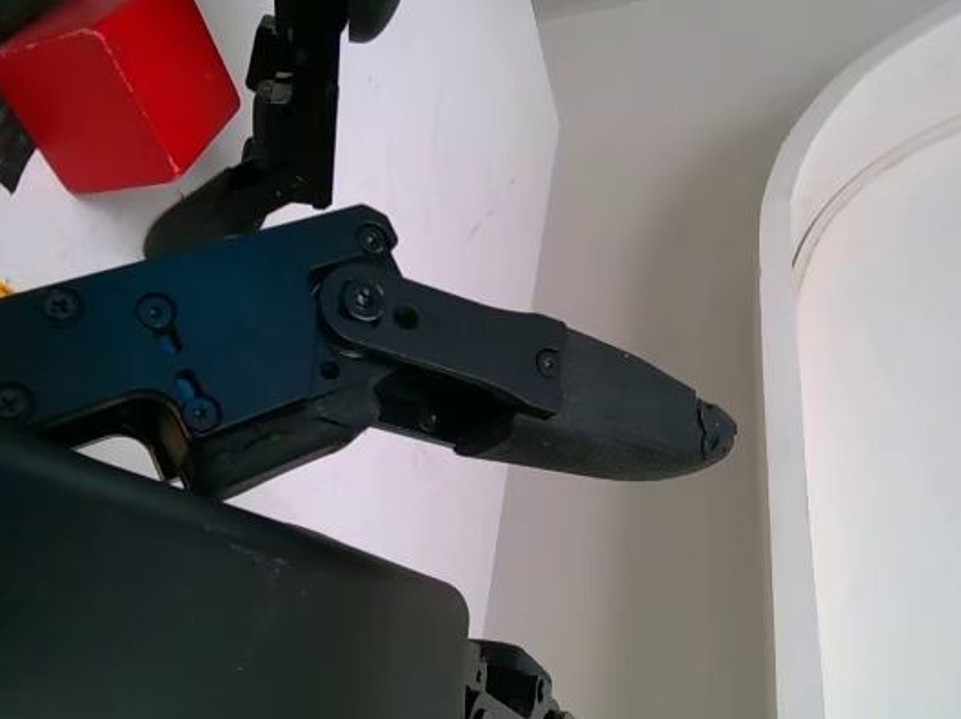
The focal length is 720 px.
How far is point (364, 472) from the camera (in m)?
0.436
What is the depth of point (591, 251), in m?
0.899
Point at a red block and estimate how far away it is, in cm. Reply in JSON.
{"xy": [117, 82], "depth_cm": 20.2}
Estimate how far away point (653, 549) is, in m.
0.723
